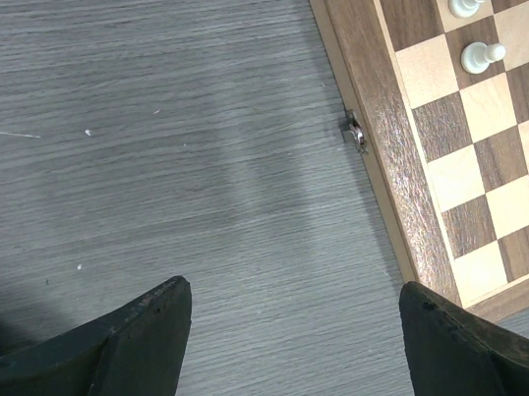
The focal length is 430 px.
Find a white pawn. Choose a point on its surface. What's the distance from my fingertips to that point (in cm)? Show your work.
Where the fingertips would meet: at (293, 286), depth ≈ 14.9 cm
White pawn: at (482, 55), depth ≈ 22.1 cm
Forward = object depth - fingertip depth = 22.1 - 14.9 = 7.2 cm
Right of the fingertips ≈ 9.8 cm
Down from the fingertips ≈ -11.2 cm
Distance = sqrt(forward^2 + right^2 + down^2) = sqrt(7.2^2 + 9.8^2 + (-11.2)^2) = 16.5 cm
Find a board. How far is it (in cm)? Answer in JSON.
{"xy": [504, 228], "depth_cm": 25.6}
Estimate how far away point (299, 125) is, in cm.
24.2
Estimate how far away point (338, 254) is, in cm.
26.4
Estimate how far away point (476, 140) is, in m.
0.239
